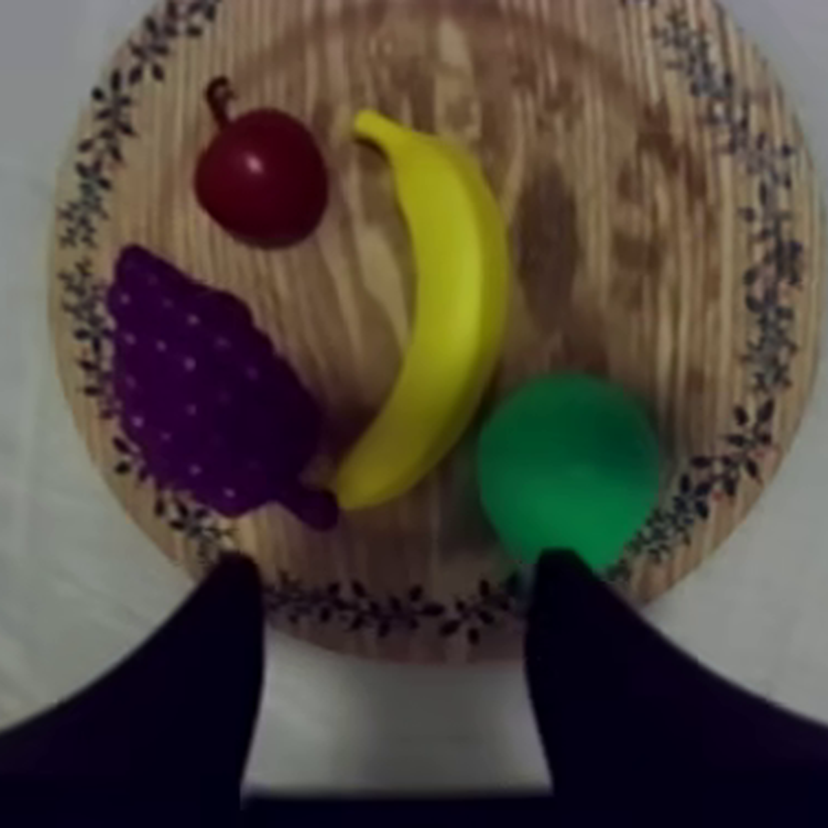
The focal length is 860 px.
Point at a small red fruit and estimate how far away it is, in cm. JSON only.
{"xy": [260, 168], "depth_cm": 30.0}
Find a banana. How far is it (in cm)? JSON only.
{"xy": [450, 208], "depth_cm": 29.9}
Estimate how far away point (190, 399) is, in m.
0.31
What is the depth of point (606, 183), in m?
0.32
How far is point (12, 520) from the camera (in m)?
0.40
